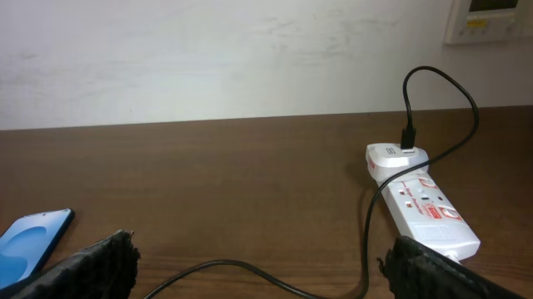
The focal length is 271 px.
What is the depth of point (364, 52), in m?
0.552
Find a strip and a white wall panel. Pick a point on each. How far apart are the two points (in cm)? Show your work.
Strip: at (427, 207), depth: about 30.5 cm
White wall panel: at (491, 20), depth: about 49.7 cm
Offset across the image: about 38.7 cm
Depth offset = 49.7 - 30.5 = 19.2 cm
Total distance = sqrt(offset across the image^2 + depth offset^2) = sqrt(38.7^2 + 19.2^2) = 43.2 cm
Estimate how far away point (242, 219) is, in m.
0.350
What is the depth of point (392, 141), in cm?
49.9
